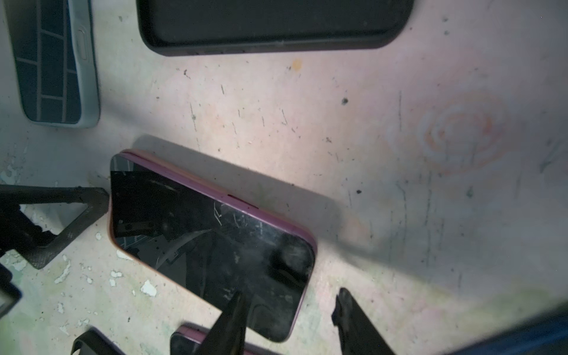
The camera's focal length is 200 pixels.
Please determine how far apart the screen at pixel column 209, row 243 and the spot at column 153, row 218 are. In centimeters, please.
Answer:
Roughly 4.4cm
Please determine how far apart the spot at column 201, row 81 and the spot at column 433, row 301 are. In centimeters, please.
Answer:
Roughly 18.2cm
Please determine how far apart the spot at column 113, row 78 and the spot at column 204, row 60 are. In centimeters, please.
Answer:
Roughly 7.7cm
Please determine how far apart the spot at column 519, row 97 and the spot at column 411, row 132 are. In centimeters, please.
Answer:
Roughly 4.3cm
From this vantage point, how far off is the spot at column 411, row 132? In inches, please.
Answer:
Roughly 3.9in
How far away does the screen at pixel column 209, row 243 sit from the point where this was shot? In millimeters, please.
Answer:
Roughly 124mm
